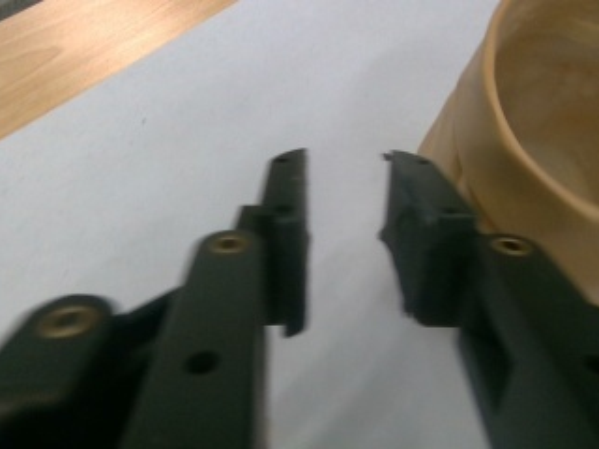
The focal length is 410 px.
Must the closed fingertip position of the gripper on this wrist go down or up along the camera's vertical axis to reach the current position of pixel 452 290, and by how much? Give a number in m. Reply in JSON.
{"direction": "down", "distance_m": 0.019}

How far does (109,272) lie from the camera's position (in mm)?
153

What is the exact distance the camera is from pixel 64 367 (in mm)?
57

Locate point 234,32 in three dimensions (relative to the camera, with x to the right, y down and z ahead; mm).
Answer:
(-31, -92, 196)

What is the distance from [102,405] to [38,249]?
0.393 ft

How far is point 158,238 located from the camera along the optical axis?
0.517 feet

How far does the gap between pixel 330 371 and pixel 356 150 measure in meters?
0.088

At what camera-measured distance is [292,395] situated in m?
0.133

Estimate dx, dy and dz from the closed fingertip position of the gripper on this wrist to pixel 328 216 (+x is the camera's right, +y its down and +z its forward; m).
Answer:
(0.001, 0.001, 0.051)

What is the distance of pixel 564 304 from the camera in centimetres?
6.2

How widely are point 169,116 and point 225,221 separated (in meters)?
0.058

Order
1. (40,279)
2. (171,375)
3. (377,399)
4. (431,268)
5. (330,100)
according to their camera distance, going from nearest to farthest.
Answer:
(171,375), (431,268), (377,399), (40,279), (330,100)

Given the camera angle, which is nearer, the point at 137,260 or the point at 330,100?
the point at 137,260

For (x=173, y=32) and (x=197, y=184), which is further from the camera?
(x=173, y=32)

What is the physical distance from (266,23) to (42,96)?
0.387ft

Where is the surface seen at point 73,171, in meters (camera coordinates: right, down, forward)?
(-0.092, -0.022, 0.171)

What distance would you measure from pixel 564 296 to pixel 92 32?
9.85 inches

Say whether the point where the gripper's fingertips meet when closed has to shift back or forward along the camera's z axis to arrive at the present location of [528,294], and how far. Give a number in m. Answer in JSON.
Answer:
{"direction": "back", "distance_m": 0.043}

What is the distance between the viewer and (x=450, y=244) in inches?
3.20

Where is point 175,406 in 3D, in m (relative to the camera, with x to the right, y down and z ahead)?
(-0.015, 0.022, 0.050)

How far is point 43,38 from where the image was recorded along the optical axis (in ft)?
0.729

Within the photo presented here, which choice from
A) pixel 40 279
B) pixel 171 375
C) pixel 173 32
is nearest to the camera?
pixel 171 375

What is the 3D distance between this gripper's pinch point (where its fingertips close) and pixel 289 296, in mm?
29

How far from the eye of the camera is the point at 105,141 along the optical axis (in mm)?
177

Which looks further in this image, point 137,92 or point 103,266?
point 137,92

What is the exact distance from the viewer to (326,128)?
0.571ft

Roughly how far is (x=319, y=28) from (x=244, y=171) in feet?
0.276
